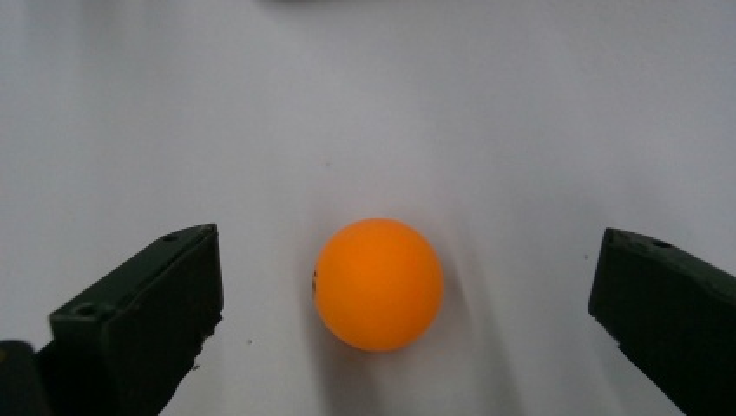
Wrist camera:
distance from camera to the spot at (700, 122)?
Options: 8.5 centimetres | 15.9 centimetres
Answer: 15.9 centimetres
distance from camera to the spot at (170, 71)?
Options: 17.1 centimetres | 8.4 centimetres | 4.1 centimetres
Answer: 17.1 centimetres
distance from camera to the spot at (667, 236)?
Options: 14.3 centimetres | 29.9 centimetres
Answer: 14.3 centimetres
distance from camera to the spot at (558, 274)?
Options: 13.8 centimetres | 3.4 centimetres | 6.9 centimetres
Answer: 13.8 centimetres
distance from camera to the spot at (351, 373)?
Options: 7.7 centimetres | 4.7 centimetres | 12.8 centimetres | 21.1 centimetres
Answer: 12.8 centimetres
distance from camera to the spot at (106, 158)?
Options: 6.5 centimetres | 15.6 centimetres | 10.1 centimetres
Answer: 15.6 centimetres
